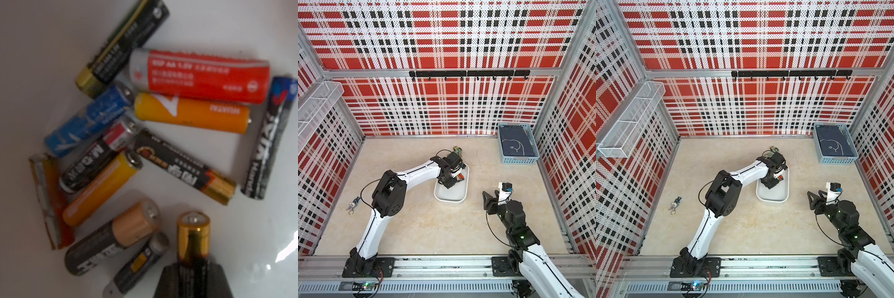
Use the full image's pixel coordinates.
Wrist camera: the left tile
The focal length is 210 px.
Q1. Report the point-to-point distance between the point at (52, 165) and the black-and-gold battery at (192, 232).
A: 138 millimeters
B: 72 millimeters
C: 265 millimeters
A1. B: 72 millimeters

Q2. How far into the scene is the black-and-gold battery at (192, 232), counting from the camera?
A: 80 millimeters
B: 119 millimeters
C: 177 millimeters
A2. A: 80 millimeters

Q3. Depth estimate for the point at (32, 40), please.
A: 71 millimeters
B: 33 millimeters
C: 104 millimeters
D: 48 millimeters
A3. C: 104 millimeters

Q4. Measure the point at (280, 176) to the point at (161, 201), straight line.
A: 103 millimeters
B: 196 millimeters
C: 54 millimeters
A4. C: 54 millimeters

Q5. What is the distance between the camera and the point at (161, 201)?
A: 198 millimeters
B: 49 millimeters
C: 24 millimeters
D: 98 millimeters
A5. D: 98 millimeters

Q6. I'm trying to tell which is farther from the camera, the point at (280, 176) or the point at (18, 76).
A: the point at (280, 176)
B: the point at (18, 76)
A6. B: the point at (18, 76)

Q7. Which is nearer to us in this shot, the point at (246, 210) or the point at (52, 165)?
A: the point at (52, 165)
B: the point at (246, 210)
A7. B: the point at (246, 210)

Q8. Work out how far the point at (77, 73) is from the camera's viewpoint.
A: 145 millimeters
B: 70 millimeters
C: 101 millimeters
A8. C: 101 millimeters

